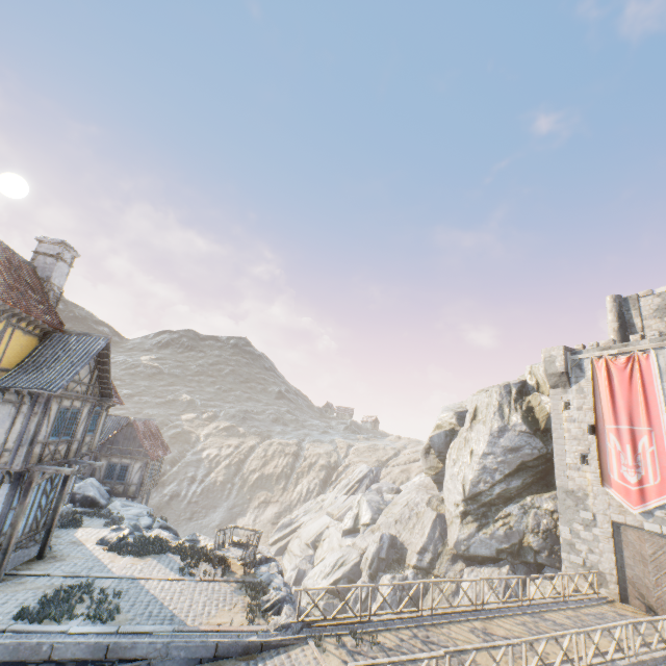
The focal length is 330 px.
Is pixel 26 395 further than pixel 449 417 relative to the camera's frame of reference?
No

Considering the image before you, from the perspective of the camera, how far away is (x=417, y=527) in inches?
1272

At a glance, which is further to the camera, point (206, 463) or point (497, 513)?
point (206, 463)

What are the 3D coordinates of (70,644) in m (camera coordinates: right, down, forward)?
(-7.67, 9.10, 9.73)

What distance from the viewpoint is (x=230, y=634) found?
36.2 ft

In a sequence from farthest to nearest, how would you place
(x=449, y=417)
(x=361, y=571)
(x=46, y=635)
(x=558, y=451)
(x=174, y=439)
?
(x=174, y=439) → (x=449, y=417) → (x=361, y=571) → (x=558, y=451) → (x=46, y=635)

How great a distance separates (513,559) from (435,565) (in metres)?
6.86

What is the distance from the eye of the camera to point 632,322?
81.8 ft

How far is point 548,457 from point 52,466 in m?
29.8

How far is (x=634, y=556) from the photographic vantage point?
18047mm

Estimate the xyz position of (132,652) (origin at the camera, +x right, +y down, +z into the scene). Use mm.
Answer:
(-6034, 9639, 10031)

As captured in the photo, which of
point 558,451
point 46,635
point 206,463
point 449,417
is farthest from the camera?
point 206,463

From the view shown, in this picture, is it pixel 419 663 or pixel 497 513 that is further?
pixel 497 513

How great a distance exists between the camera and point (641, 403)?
747 inches

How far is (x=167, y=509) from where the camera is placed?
1844 inches

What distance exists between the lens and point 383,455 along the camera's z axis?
6938cm

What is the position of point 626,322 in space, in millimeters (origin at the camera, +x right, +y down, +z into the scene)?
(22263, -827, 25219)

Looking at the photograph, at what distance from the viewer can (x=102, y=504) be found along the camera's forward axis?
22.4m

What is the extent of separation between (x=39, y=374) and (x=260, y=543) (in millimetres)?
38747

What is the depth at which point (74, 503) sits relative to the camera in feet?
72.6

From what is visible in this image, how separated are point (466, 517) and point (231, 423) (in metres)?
63.7

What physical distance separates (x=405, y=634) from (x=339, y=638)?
9.32 ft

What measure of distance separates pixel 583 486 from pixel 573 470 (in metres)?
0.97
